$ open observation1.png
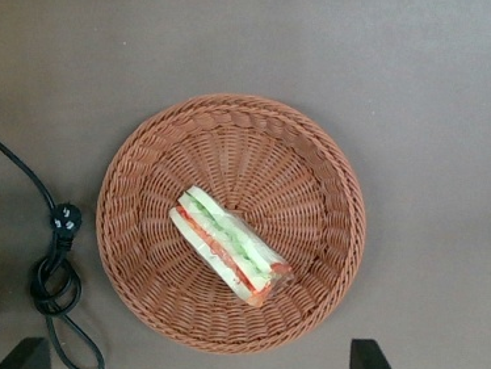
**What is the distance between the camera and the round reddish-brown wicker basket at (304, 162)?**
578mm

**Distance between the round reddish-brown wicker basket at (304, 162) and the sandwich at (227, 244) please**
136mm

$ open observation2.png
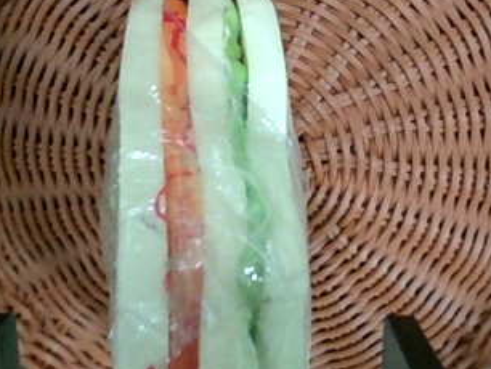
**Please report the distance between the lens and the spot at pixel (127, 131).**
168mm

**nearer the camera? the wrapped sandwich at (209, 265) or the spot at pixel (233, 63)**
the wrapped sandwich at (209, 265)

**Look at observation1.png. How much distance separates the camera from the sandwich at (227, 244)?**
517mm

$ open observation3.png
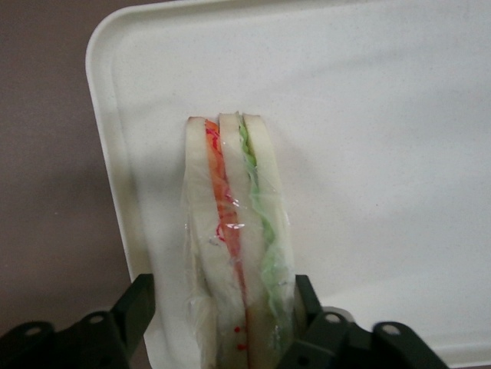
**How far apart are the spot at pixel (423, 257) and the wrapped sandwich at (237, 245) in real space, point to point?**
154mm

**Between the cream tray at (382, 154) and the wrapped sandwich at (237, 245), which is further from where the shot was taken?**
the cream tray

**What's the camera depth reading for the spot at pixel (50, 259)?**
216mm

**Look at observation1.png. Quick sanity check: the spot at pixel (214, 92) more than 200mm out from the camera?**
yes

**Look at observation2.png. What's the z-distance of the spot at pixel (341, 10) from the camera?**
214mm

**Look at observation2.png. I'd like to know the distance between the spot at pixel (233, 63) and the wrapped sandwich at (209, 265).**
64mm

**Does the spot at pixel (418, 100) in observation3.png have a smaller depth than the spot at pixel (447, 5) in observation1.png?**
yes

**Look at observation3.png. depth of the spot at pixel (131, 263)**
209mm

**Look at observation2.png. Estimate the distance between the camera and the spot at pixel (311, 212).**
235mm

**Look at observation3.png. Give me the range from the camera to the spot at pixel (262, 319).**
135mm

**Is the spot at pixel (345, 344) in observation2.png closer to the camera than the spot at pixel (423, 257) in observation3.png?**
no

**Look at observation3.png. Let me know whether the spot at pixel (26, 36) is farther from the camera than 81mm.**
yes

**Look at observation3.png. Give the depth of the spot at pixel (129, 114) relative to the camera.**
191mm

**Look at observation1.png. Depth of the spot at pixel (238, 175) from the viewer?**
579mm

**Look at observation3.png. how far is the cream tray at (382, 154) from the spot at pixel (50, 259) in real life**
247mm

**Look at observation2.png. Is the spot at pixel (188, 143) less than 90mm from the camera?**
no

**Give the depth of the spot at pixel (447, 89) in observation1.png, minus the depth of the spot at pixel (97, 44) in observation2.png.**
355mm

